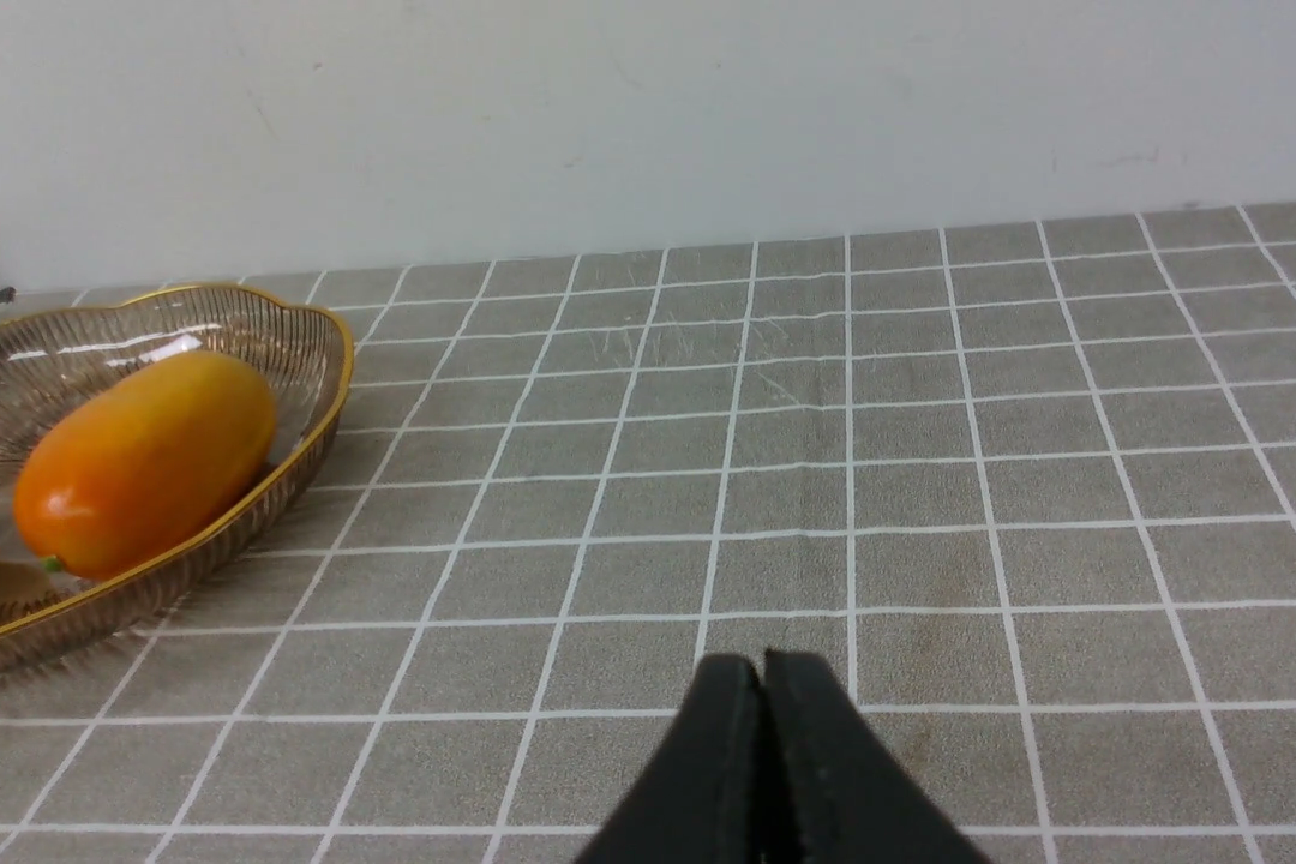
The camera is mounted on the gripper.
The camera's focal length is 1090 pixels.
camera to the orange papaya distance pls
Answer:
Approximately 37.8 cm.
